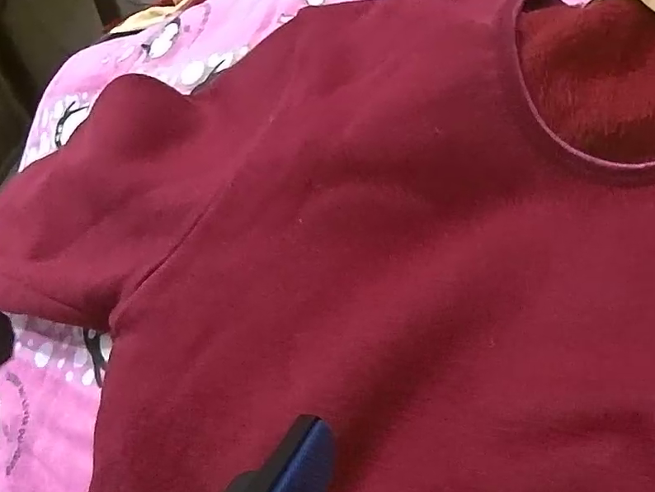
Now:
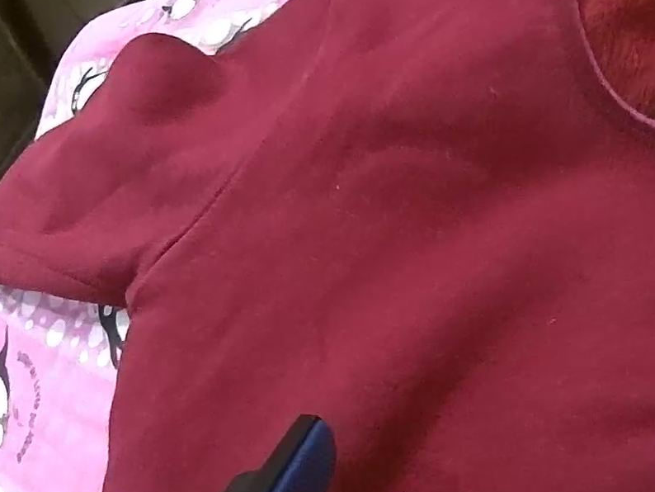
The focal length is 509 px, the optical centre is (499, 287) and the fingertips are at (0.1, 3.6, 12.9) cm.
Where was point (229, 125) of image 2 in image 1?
[203, 163]
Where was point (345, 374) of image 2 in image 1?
[307, 392]
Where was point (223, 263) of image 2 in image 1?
[198, 290]
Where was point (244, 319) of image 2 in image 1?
[217, 342]
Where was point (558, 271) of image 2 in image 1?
[500, 295]
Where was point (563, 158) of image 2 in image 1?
[503, 191]
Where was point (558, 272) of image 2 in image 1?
[500, 296]
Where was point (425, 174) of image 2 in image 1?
[379, 208]
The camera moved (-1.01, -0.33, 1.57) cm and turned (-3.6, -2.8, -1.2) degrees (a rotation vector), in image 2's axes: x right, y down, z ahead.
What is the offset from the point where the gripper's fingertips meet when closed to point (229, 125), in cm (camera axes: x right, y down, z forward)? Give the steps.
In image 1: (203, 163)
Lens distortion: too large to triangulate
Depth ≈ 19.1 cm
Right of the camera ≈ -11.8 cm
Down from the camera ≈ -7.0 cm
Offset = (right, down, depth) − fingertips = (-11.8, -7.0, 19.1) − (0.1, 3.6, 12.9) = (-11.9, -10.6, 6.2) cm
Between the fingers? no
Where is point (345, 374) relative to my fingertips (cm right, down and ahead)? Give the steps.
In image 1: (307, 392)
Lens distortion: too large to triangulate
Depth ≈ 14.6 cm
Right of the camera ≈ -4.6 cm
Down from the camera ≈ 2.6 cm
Offset = (right, down, depth) − fingertips = (-4.6, 2.6, 14.6) − (0.1, 3.6, 12.9) = (-4.7, -1.0, 1.7) cm
Between the fingers? no
